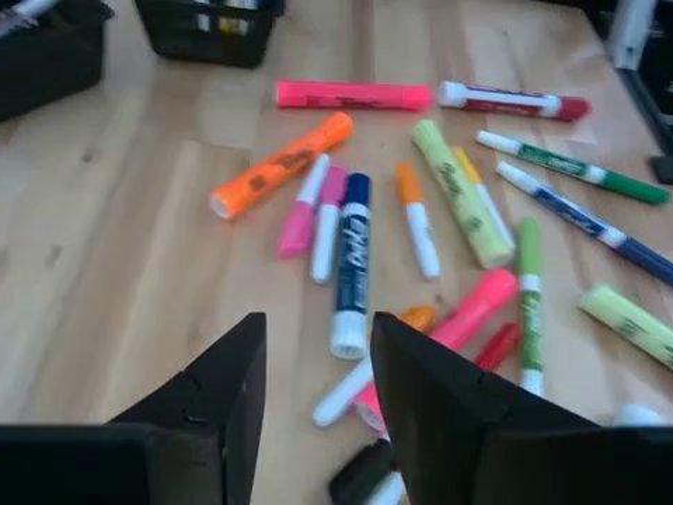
**Question:** Determine the left-right offset of the orange marker at pixel (232, 198) from the fingertips. I need it in centimetres.
**Answer:** 4 centimetres to the left

**Question:** What's the straight-line gap from fingertip to the red marker at pixel (471, 97)? I need it in centimetres.
**Answer:** 31 centimetres

**Question:** Sideways move to line up with the white marker at pixel (335, 183), please. I need it in centimetres.
**Answer:** 2 centimetres to the right

**Question:** Sideways adjustment for the blue-capped marker at pixel (616, 239)? I need it in centimetres.
**Answer:** 20 centimetres to the right

**Question:** Question for the scene: gripper goes 10 centimetres ahead in its facing direction — is the orange marker at pixel (232, 198) still beyond it?
**Answer:** yes

